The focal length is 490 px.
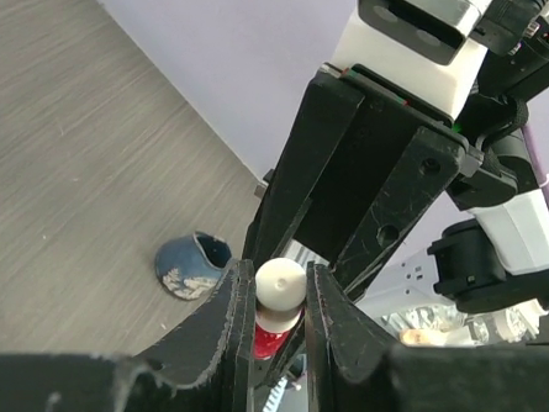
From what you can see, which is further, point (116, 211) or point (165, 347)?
point (116, 211)

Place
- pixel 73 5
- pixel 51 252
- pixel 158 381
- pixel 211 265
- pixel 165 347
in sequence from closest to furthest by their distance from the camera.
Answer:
pixel 158 381
pixel 165 347
pixel 51 252
pixel 211 265
pixel 73 5

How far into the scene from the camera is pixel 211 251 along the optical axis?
68.3 centimetres

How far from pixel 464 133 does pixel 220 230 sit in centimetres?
56.3

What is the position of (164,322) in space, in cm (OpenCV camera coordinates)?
(-15.2, 16.2, 67.6)

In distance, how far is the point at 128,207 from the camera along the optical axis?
70.8 cm

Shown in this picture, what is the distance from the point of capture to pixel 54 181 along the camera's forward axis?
0.645 meters

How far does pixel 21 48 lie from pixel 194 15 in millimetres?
276

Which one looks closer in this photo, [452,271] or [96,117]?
[452,271]

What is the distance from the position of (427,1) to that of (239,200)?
726 millimetres

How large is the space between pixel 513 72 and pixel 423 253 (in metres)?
0.362

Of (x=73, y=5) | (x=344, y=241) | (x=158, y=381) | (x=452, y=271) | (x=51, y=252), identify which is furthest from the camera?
(x=73, y=5)

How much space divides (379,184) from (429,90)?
4.4 centimetres

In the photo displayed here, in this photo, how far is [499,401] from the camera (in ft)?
0.104

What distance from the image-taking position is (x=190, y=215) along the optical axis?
0.780 metres

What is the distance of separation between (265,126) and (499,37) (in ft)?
2.430

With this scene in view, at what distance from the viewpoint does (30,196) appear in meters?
0.616

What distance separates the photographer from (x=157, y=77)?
848mm

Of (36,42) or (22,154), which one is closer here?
(22,154)

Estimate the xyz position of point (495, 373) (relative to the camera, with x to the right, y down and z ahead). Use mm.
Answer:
(15, 12, 33)

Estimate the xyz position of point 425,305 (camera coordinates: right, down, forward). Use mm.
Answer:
(181, 120, 576)

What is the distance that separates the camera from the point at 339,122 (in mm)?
195

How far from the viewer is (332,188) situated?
220mm
